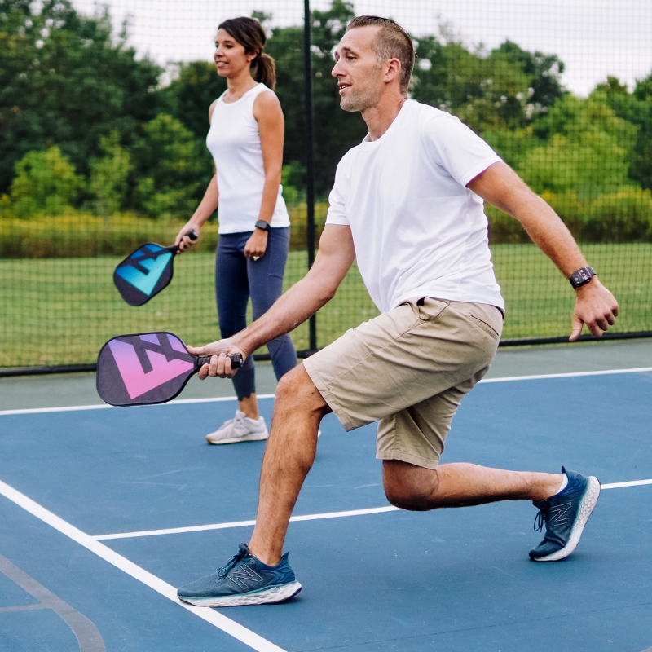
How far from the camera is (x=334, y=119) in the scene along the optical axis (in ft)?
70.7

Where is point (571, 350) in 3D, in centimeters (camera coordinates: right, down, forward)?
(215, 22, 916)

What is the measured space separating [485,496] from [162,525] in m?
1.38

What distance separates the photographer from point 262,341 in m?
3.47

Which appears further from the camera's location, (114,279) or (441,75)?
(441,75)

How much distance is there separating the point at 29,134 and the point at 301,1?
23.0 meters

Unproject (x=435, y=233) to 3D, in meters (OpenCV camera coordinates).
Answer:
(0.35, -0.30, 3.36)

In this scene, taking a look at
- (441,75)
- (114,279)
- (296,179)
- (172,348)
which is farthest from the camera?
(441,75)

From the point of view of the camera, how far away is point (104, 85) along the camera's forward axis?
31.1 m

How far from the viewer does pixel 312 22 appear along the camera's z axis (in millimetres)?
8914

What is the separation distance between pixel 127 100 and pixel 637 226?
18.2 meters

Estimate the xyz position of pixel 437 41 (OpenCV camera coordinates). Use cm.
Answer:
(198, -508, 1866)

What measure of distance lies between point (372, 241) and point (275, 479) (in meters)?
0.85

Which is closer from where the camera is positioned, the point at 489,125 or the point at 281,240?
the point at 281,240

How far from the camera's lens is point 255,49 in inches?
215

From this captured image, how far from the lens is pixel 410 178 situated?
336 centimetres

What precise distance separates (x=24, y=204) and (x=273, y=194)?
22.6m

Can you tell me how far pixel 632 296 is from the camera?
47.7ft

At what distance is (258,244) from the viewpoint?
5363 mm

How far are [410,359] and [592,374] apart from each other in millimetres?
4886

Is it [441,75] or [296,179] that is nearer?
[296,179]

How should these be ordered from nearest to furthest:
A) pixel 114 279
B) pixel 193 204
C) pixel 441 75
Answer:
pixel 114 279 < pixel 441 75 < pixel 193 204

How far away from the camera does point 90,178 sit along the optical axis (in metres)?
28.9
